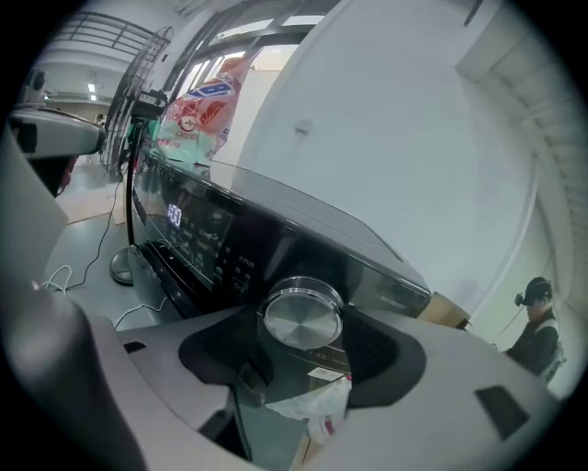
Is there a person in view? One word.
Yes

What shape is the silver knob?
Round

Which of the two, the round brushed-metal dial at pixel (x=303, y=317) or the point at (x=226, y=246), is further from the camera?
the point at (x=226, y=246)

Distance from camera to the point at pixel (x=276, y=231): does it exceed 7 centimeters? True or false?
true

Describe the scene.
A wide-angle view shows a glossy black appliance with a lit display and a silver knob, set against a white wall. A colorful plastic package stands near its far end, and pale gripper parts with dark pads fill the foreground. A person wearing dark clothing and headgear is at the right, and windows are visible at the top.

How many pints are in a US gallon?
Eight pints

